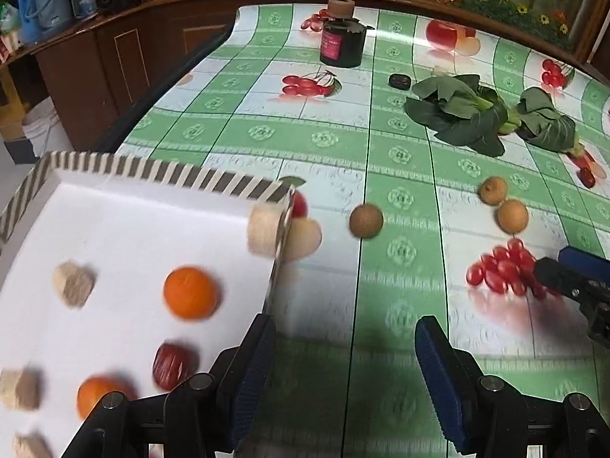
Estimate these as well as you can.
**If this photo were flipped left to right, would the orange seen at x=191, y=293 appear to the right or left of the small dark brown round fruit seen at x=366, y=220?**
right

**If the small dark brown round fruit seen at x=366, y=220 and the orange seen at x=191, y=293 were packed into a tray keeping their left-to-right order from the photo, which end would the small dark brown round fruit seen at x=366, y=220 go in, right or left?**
right

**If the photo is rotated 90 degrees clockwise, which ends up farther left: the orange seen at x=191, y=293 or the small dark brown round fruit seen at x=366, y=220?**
the orange

